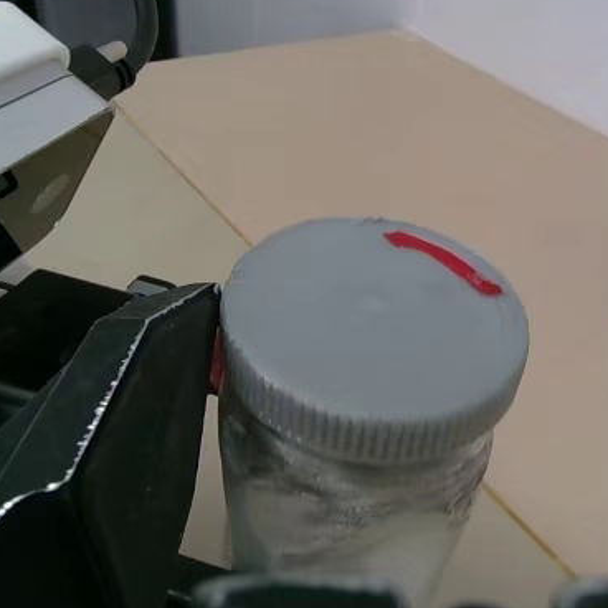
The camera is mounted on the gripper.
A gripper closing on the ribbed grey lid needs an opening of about 4 cm.
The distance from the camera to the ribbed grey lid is 9 cm.
